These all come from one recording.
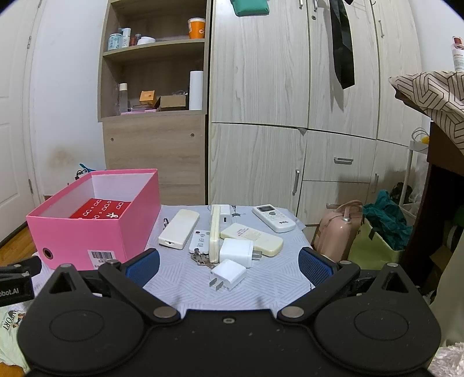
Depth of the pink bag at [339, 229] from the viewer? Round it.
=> 80 centimeters
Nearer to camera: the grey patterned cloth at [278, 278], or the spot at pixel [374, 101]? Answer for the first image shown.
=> the grey patterned cloth at [278, 278]
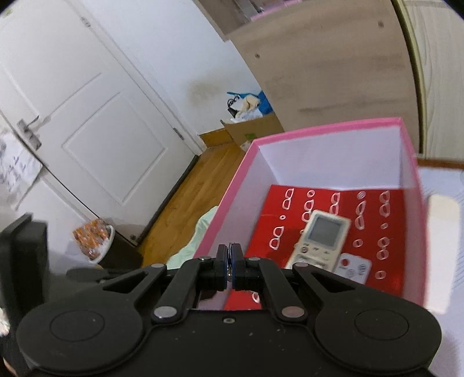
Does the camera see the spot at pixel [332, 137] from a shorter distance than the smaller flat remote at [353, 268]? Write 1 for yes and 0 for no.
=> 0
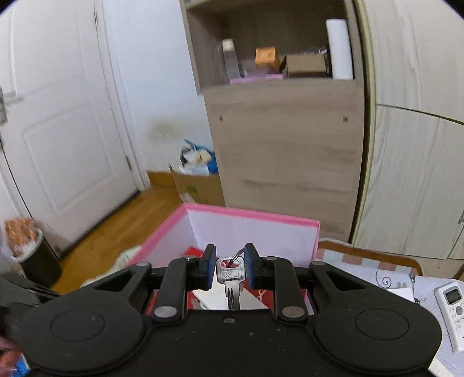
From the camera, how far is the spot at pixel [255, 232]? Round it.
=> 30 centimeters
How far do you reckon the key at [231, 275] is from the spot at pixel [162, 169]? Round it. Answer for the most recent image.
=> 144 centimeters
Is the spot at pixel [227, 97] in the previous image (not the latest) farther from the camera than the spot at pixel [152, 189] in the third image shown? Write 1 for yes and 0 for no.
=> 0
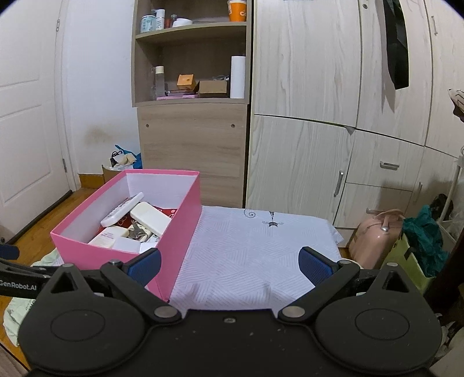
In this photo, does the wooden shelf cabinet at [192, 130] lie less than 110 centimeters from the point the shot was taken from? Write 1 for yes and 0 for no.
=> 1
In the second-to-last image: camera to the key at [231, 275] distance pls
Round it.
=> 12 centimeters
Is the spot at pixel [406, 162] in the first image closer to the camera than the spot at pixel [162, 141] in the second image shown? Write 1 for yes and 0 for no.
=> 1
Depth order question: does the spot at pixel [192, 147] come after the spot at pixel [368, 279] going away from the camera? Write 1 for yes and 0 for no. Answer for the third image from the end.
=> 1
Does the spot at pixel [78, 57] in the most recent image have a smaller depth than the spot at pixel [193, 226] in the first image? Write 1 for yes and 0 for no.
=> 0
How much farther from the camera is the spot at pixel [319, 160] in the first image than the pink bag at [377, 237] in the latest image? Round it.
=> 15 centimeters
